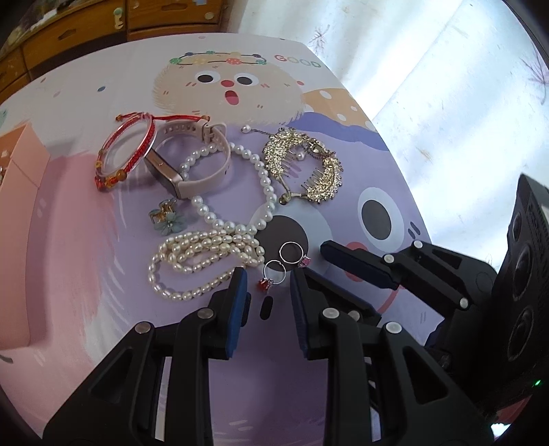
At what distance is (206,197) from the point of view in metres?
0.145

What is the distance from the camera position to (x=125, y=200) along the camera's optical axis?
125 millimetres

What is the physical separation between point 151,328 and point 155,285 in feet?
0.185

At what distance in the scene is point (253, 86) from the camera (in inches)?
8.16

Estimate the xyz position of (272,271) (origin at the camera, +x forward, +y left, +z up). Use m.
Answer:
(0.139, -0.002, -0.038)

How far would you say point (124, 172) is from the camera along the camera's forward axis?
0.108 m

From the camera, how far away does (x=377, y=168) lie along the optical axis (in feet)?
0.704

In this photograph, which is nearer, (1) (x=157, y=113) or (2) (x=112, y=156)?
(2) (x=112, y=156)

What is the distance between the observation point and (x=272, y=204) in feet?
0.492

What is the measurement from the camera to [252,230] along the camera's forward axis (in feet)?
0.466

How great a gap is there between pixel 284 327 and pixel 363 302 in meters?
0.055

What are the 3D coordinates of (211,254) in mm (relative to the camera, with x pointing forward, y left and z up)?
(131, 37, -25)

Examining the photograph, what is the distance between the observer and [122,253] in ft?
0.370

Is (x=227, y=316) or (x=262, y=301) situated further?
(x=262, y=301)

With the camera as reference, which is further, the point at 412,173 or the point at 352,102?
the point at 352,102

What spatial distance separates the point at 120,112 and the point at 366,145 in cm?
27.2

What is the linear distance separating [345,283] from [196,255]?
112mm

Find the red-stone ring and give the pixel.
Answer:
(273, 274)
